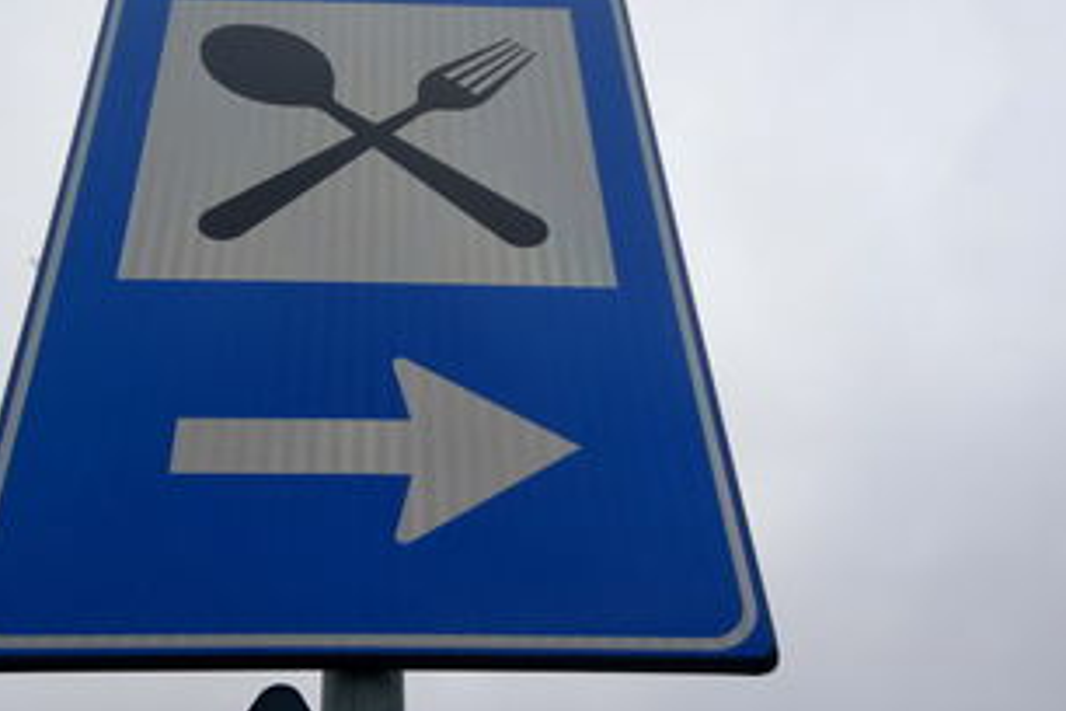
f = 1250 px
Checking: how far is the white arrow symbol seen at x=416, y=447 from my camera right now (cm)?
101.3 centimetres
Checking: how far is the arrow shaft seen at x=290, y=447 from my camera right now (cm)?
100.7 centimetres
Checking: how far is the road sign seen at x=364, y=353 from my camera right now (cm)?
107.6 centimetres
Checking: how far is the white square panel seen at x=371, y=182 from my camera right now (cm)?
123.8 centimetres
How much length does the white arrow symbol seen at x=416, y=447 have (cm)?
32.1 centimetres
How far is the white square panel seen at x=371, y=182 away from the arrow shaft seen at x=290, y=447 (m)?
0.329 metres
